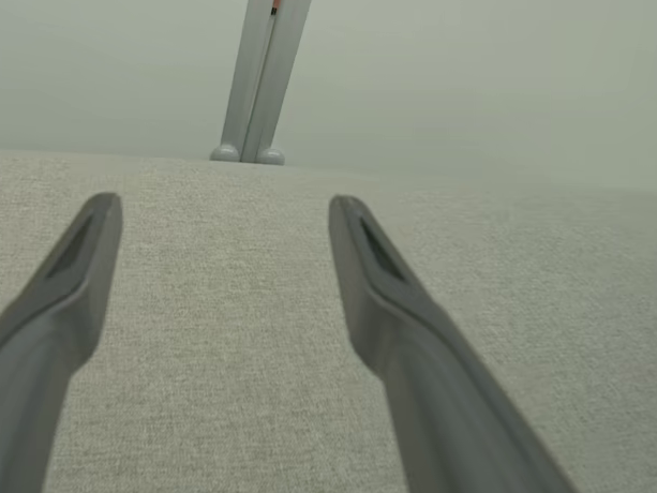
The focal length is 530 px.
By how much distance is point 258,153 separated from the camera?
28.98 inches

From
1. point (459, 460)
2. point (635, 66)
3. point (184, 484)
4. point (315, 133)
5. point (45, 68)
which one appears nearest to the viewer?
point (459, 460)

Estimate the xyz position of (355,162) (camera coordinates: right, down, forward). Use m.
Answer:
(0.040, -0.127, 0.800)

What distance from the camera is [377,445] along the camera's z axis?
0.23 m

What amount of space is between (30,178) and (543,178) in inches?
33.15

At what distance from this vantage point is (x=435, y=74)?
0.75 metres

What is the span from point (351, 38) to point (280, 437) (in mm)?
577

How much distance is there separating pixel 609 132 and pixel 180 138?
2.259ft

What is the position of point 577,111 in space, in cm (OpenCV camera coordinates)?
(37.6, -21.1, 88.2)

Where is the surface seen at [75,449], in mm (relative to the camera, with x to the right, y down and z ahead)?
(-88, 73, 179)

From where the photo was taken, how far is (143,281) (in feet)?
0.83

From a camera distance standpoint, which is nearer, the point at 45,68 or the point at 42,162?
the point at 42,162

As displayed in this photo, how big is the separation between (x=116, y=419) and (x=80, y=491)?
2.8 centimetres

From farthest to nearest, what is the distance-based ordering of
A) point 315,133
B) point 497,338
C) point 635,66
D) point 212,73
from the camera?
1. point 635,66
2. point 315,133
3. point 212,73
4. point 497,338

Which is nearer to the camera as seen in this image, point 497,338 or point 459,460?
point 459,460

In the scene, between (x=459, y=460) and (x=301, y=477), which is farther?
(x=301, y=477)

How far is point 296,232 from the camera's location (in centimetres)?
33.3

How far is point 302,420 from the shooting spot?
22.3cm

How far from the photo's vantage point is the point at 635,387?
0.31 m

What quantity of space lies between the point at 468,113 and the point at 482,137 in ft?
0.18

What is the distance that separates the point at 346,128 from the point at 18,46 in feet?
1.47

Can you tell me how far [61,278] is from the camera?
0.251ft

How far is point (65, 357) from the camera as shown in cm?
7.4
